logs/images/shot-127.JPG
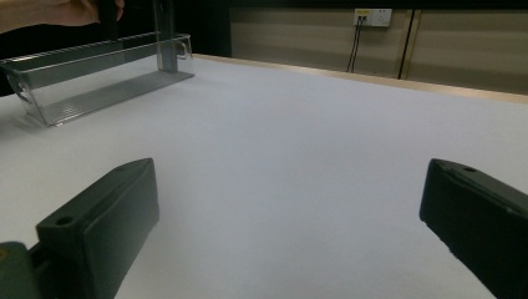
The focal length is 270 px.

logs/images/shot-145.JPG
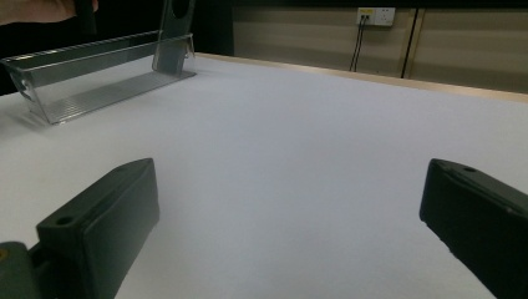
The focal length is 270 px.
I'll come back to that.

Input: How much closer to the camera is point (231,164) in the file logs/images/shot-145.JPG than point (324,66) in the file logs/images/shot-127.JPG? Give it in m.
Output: 1.315 m
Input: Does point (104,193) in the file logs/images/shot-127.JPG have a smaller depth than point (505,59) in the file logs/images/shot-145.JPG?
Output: yes
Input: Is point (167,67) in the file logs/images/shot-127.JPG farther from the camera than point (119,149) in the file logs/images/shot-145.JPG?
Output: yes
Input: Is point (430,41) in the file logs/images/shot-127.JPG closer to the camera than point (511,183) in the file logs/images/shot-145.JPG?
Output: no
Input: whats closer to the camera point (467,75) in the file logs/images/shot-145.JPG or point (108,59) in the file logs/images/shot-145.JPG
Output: point (108,59) in the file logs/images/shot-145.JPG
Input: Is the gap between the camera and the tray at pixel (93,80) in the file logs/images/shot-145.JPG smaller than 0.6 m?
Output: yes
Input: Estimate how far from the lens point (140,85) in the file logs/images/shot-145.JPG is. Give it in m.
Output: around 0.424 m
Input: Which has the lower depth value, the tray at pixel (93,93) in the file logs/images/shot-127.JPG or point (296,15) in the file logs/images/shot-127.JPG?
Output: the tray at pixel (93,93) in the file logs/images/shot-127.JPG
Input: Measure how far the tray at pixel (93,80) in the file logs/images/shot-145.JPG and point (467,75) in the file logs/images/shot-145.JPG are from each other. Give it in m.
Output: around 1.554 m
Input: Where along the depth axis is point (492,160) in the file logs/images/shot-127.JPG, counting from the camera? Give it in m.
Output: around 0.247 m
